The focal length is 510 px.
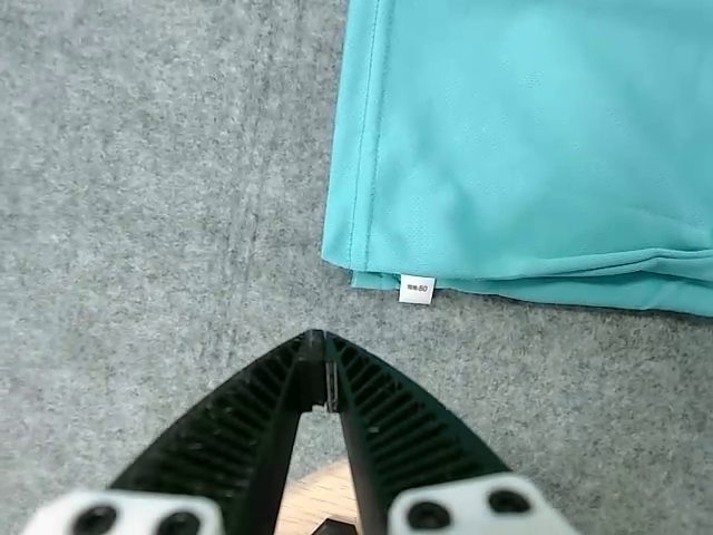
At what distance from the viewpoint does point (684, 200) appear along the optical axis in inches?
8.32

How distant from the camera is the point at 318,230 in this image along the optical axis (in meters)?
0.226

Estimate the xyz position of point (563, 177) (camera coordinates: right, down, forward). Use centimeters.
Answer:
(9.3, -3.6, 21.5)

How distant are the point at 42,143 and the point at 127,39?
0.203 feet

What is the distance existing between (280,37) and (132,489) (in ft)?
0.653

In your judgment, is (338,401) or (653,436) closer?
(338,401)

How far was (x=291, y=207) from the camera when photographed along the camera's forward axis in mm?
225

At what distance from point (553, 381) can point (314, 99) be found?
0.160 meters

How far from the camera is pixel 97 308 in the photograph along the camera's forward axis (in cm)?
23.5

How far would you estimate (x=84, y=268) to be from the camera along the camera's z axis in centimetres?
23.5

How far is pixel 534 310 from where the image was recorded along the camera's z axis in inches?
8.55

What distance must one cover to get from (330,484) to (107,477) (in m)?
0.104

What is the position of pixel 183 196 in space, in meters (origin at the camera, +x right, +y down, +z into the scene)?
(-0.072, -0.030, 0.230)

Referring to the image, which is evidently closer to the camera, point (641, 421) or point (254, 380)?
point (254, 380)

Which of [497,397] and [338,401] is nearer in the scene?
[338,401]

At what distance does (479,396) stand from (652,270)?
8.7 centimetres

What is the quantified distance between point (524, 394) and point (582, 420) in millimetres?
26

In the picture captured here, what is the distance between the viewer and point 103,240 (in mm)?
234

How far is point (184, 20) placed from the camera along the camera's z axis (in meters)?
0.228

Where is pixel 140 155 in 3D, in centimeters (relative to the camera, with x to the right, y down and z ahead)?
(-9.2, -4.9, 23.1)

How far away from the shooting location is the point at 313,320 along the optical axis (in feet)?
0.737
